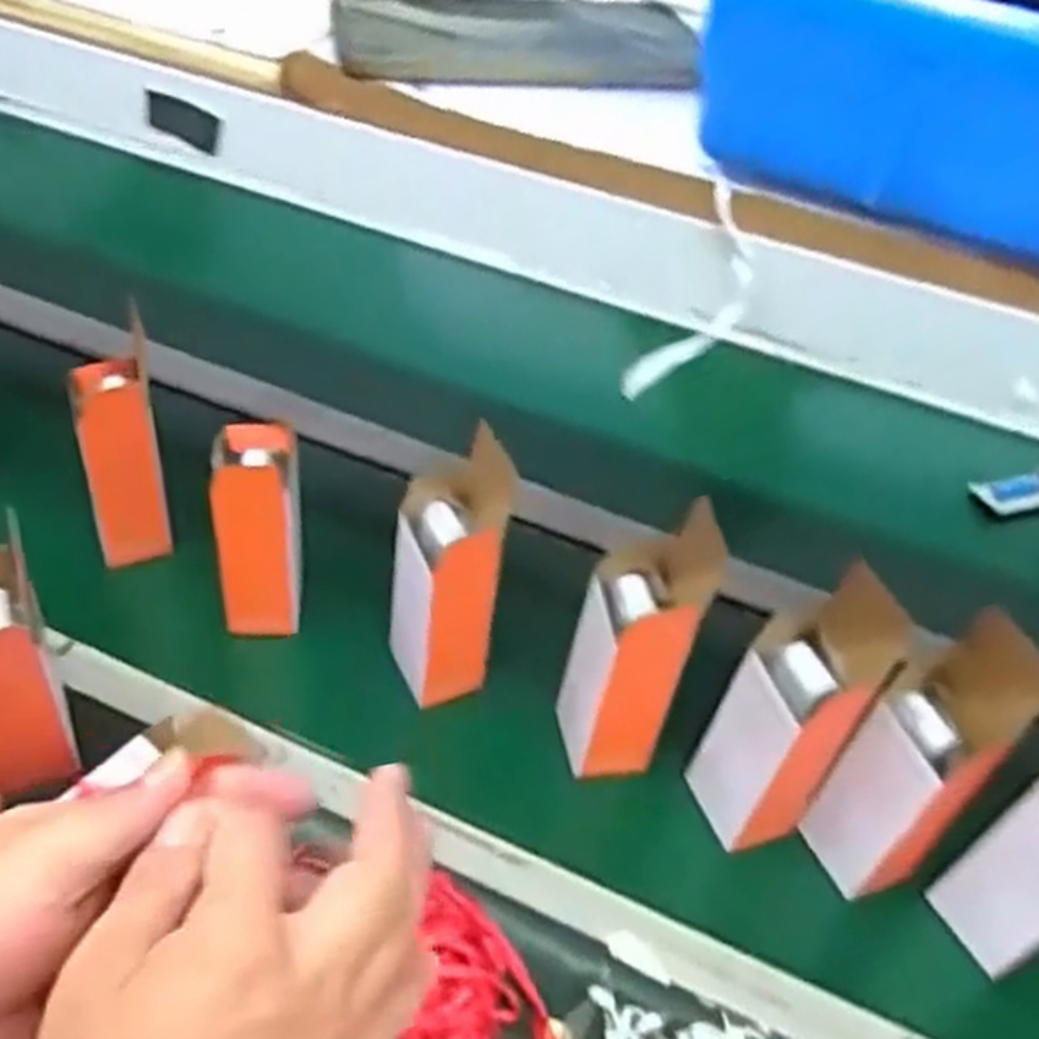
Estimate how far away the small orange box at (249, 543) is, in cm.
88.4
